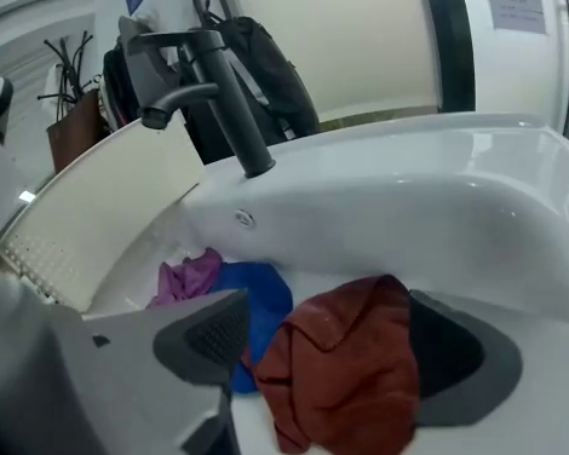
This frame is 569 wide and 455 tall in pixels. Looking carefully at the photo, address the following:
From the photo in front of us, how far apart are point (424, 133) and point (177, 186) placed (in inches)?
14.32

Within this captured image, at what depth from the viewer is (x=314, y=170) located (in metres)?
0.175

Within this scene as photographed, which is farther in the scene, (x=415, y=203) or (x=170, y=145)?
(x=170, y=145)

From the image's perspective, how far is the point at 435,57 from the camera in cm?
39.7

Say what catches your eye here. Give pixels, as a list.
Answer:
- red-brown towel (345, 382)

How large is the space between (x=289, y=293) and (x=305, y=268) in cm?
3.7

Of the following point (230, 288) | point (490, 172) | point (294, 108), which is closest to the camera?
point (490, 172)

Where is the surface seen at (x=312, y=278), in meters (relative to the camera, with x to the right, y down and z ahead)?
(0.034, 0.064, 0.223)

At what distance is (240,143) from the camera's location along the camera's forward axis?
0.681 feet

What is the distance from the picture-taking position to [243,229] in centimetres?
24.1

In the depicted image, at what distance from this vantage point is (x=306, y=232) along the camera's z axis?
189 mm

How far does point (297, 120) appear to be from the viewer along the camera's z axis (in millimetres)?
441

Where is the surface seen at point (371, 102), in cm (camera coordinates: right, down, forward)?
(40.7, -62.2, 70.6)

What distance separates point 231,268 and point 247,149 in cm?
17.8

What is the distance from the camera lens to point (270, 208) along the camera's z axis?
19.6 centimetres

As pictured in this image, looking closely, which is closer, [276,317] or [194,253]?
[276,317]

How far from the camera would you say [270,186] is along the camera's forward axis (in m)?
0.192

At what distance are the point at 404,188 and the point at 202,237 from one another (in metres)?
0.324
